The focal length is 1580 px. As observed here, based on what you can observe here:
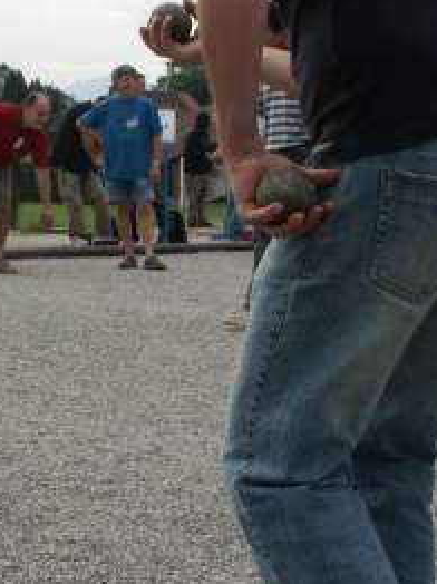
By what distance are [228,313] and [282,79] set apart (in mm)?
7838

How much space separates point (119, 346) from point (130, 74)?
6.99m

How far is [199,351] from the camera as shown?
29.0 ft

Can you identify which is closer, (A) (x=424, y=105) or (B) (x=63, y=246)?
(A) (x=424, y=105)

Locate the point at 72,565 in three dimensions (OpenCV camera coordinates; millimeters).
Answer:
(-378, 704, 4147)

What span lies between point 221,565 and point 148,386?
3284mm

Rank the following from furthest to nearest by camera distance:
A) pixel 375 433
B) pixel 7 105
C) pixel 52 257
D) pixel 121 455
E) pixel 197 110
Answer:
pixel 197 110 > pixel 52 257 > pixel 7 105 > pixel 121 455 > pixel 375 433

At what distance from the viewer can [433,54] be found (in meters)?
2.46

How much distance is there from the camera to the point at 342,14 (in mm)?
2446

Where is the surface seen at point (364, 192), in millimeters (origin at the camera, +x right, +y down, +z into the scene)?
(222, -151, 2406)

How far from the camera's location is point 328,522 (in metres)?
2.45

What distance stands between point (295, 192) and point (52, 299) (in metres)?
9.71

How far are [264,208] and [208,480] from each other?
118 inches

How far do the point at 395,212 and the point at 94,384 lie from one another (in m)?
5.18

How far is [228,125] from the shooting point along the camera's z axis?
96.3 inches

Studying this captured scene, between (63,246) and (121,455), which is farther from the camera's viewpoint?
(63,246)

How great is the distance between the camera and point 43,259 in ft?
56.7

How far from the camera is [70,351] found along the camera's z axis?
346 inches

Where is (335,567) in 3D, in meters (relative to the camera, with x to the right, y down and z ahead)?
(0.18, 0.42, 2.44)

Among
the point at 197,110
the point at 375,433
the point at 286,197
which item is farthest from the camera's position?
the point at 197,110

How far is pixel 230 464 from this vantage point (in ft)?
8.30

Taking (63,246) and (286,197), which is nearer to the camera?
(286,197)

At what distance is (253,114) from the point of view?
8.03 feet
